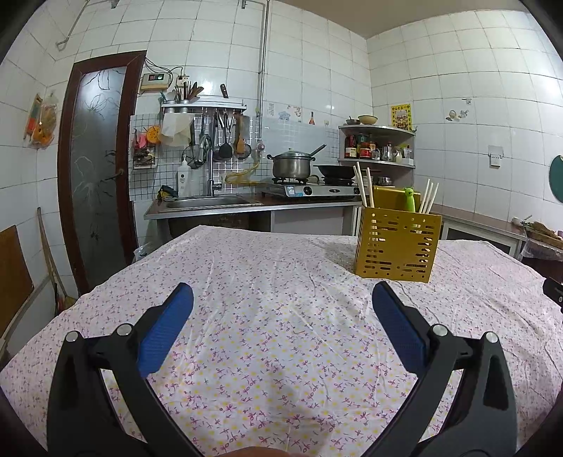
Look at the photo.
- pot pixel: <292, 167>
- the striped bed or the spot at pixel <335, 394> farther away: not in view
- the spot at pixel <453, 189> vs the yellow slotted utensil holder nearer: the yellow slotted utensil holder
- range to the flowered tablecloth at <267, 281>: 34.8 centimeters
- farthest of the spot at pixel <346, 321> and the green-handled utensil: the green-handled utensil
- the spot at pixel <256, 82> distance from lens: 144.3 centimeters
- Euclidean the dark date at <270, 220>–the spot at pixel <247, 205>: not in view
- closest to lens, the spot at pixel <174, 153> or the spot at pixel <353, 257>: the spot at pixel <353, 257>
